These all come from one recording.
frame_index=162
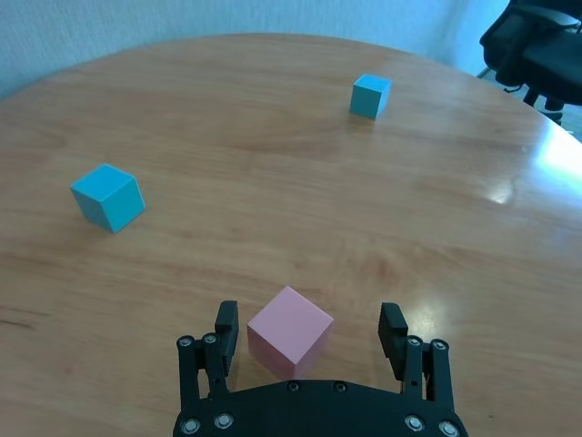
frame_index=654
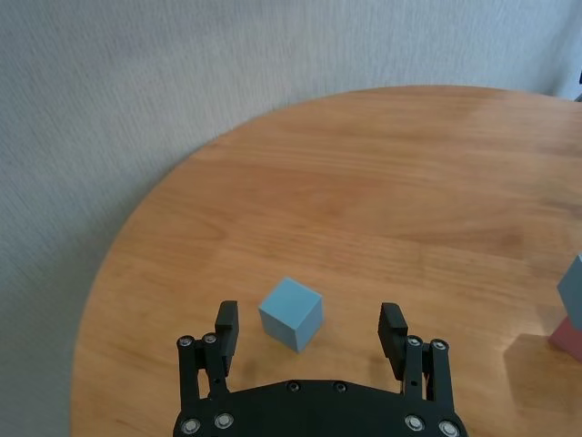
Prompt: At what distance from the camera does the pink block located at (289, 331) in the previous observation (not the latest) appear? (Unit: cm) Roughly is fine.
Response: 16

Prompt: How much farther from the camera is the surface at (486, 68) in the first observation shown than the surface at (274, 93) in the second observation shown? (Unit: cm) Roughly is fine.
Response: 171

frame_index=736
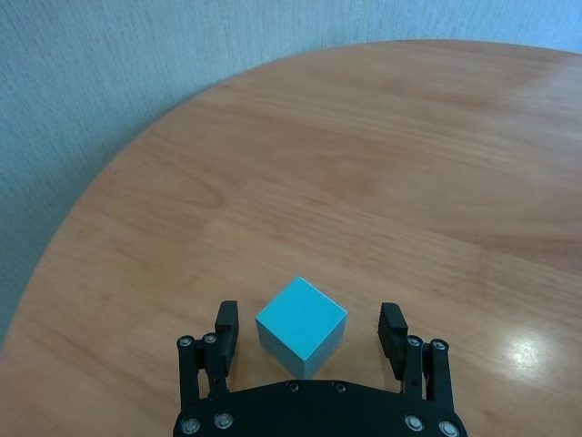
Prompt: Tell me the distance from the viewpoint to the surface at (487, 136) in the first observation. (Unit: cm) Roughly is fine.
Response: 35

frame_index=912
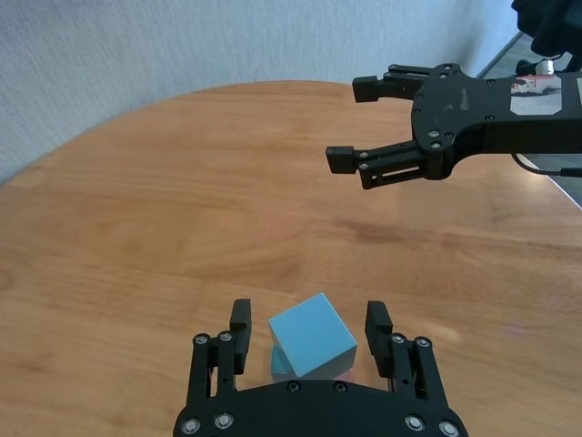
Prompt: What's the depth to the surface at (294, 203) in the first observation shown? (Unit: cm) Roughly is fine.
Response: 27

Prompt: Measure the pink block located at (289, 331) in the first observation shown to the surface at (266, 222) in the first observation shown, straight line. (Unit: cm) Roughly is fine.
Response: 11

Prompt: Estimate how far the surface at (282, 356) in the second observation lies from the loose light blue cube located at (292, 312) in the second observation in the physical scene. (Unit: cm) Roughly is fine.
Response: 3

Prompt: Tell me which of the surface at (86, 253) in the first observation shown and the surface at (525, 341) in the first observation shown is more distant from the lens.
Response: surface at (86, 253) in the first observation shown

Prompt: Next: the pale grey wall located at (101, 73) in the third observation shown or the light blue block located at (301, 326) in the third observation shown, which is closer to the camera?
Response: light blue block

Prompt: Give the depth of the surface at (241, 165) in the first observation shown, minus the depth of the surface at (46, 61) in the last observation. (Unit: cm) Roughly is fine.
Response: -8

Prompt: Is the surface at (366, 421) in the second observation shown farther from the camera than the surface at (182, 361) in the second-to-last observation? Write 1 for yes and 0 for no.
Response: 0

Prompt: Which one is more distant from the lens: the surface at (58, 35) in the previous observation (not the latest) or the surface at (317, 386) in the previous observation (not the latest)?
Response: surface at (58, 35) in the previous observation (not the latest)

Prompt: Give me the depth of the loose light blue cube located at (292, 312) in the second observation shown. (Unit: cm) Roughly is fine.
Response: 22

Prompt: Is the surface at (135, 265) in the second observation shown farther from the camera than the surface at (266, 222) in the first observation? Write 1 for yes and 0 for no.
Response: 1

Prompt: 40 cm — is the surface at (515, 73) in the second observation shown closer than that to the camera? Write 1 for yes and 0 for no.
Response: 0

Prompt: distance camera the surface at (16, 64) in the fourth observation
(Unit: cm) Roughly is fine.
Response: 36

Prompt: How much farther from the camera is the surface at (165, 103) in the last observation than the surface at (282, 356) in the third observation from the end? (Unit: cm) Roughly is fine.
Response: 23

